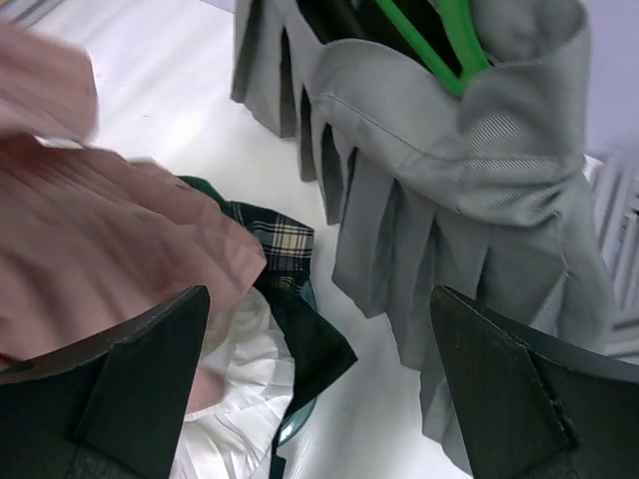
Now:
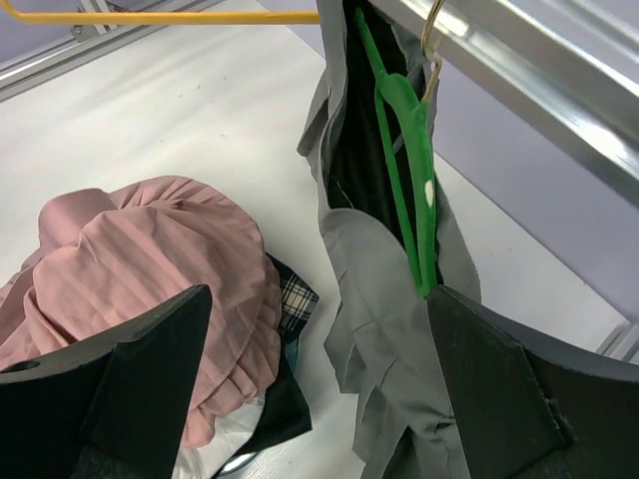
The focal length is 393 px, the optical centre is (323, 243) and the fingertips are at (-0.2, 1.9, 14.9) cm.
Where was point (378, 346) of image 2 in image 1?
[437, 165]
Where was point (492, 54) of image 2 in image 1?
out of view
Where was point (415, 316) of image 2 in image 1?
[461, 122]
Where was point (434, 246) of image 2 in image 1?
[470, 14]
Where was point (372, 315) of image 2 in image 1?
[412, 146]
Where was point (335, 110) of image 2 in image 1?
out of view
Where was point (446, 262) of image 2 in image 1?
[498, 18]
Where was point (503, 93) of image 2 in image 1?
out of view
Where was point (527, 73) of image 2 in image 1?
out of view
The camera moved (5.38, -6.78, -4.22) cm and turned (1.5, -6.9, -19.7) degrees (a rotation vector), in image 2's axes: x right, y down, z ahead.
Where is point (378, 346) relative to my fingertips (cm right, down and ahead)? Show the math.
Match in image 1: (437, 165)
Lens distortion: small
Corrected for the turn = (437, 165) rotated by (-1.5, 6.9, 19.7) degrees = (508, 225)
Disparity in x = 508 - 378 = 130 px
Pixels from centre = 508 - 323 = 185 px
Depth = (focal length * move right - pixels from centre * move ahead) / disparity = (393 * 5.38 - 185 * (-4.22)) / 130 = (2114.34 - (-780.7)) / 130 = 2895.04 / 130 = 22.3 cm
Right of the camera = (x - centre x) * depth / focal length = (378 - 323) * 22.3 / 393 = 3.1 cm
Down from the camera = (y - centre y) * depth / focal length = (346 - 243) * 22.3 / 393 = 5.8 cm
Offset = (right, down, depth) - fingertips = (3.1, 5.8, 22.3) - (-0.2, 1.9, 14.9) = (3.3, 3.9, 7.4) cm
Would closing now pinch that exact spot? no
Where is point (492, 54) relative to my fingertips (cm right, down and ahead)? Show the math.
Match in image 1: out of view, so can't triangulate
Depth by eye ~ 13.8 cm
Right of the camera ~ 6.0 cm
Down from the camera ~ -6.8 cm
Offset = (right, down, depth) - fingertips = (6.0, -6.8, 13.8) - (-0.2, 1.9, 14.9) = (6.2, -8.7, -1.1) cm
Would closing now pinch that exact spot? no
